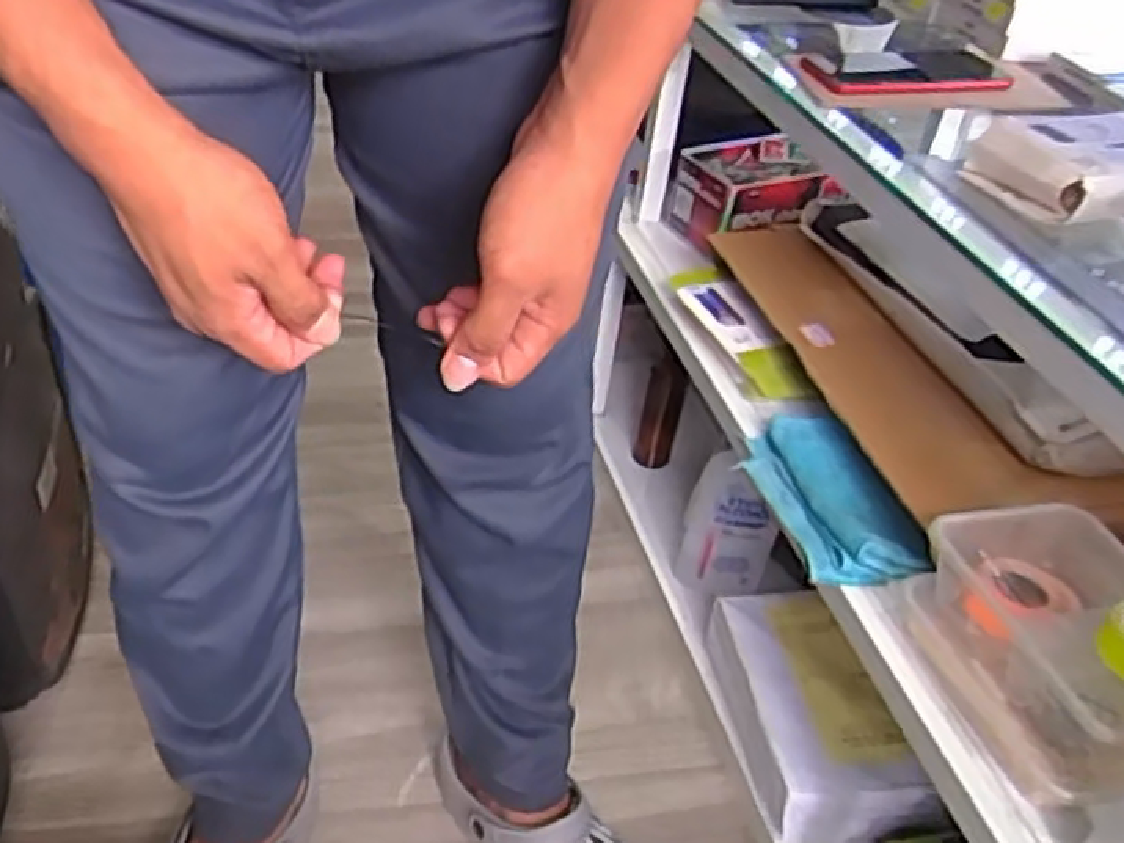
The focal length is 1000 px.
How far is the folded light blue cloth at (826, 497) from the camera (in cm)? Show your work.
Edge pixels: (772, 416), (899, 580)
Physical size ≈ 16.2 cm
Apparent size = √((899 - 772)² + (580 - 416)²) = 207 px
Distance from the camera = focal length × physical size / apparent size = 1000 × 16.2 / 207 = 78.3 cm
